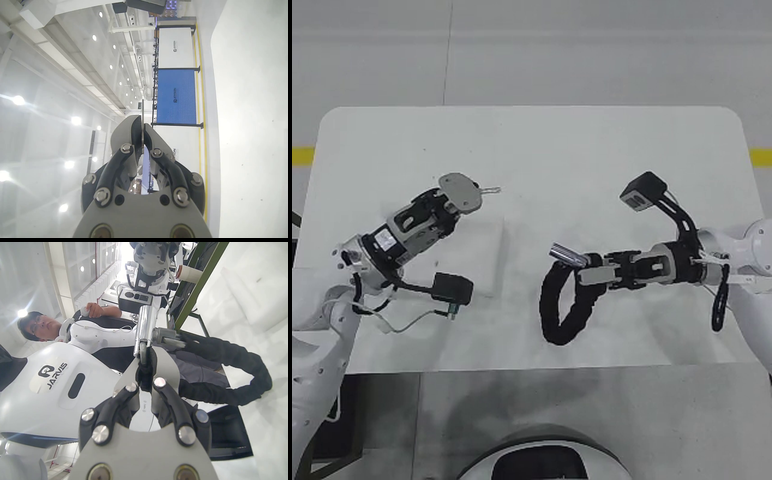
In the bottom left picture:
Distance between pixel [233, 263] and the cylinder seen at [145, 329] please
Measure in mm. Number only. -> 481
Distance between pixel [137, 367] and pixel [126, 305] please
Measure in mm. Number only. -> 170
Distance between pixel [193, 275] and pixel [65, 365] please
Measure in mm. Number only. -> 795
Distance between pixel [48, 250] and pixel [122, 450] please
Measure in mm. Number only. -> 5196
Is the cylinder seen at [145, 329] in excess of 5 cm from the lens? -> Yes.
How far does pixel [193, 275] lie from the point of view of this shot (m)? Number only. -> 0.637
